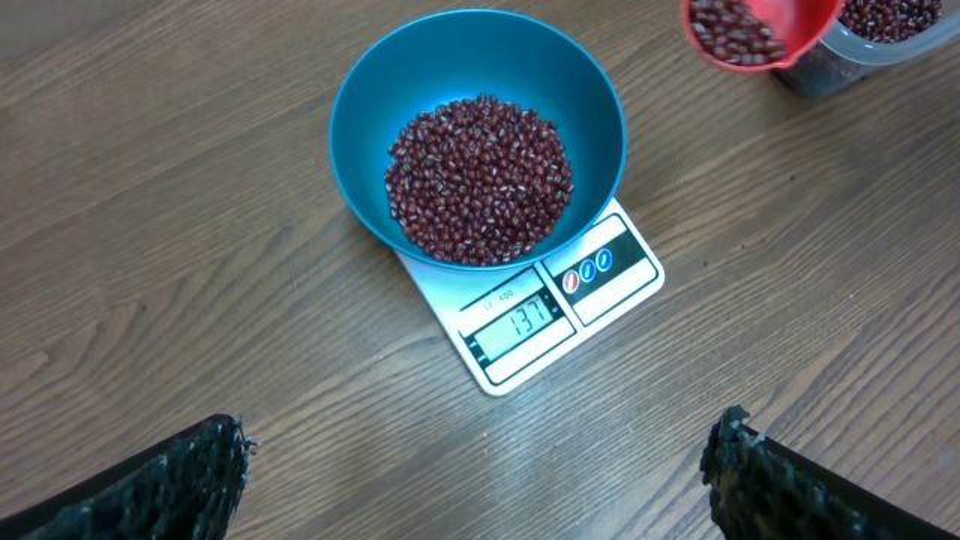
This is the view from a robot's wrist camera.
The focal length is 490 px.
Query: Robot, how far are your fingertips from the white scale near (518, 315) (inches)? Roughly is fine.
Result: The gap is 9 in.
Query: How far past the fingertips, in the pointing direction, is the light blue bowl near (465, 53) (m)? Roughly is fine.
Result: Looks like 0.28 m.
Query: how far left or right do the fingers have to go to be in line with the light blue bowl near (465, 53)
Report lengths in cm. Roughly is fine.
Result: It comes to 1 cm to the left.
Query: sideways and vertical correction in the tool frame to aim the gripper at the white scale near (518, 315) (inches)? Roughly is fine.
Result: Shift 1 in to the right and 4 in down.
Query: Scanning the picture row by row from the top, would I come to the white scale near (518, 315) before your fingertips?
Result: Yes.
